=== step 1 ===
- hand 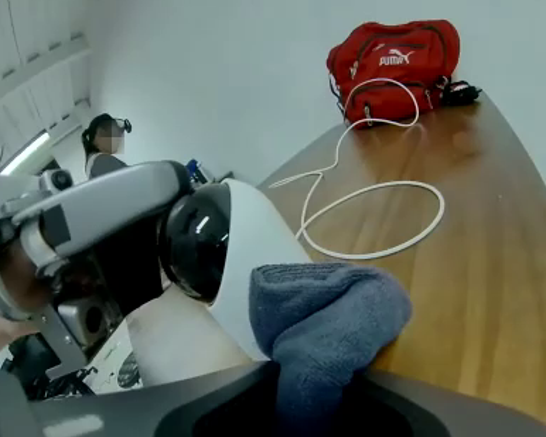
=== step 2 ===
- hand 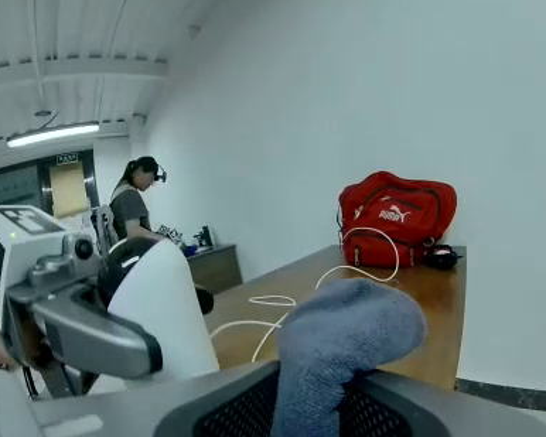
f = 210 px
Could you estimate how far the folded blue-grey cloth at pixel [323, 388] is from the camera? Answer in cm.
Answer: 6.7
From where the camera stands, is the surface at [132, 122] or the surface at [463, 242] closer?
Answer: surface at [463, 242]
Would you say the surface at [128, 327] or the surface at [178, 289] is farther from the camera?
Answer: surface at [178, 289]
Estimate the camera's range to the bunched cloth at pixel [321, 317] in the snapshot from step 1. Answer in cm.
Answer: 8.0
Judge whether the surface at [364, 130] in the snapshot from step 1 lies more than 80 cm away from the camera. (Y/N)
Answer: N
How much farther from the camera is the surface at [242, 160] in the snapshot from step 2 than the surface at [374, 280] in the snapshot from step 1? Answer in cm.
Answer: 139.0
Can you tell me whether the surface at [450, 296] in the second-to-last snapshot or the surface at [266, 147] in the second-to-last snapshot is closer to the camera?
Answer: surface at [450, 296] in the second-to-last snapshot
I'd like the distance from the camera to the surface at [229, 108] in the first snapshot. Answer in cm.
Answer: 127.0
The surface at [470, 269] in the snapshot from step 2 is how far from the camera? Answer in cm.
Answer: 56.4
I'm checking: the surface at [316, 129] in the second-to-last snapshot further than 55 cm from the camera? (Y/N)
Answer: Y
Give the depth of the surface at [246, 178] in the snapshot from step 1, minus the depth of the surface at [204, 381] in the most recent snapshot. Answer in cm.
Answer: 153.3
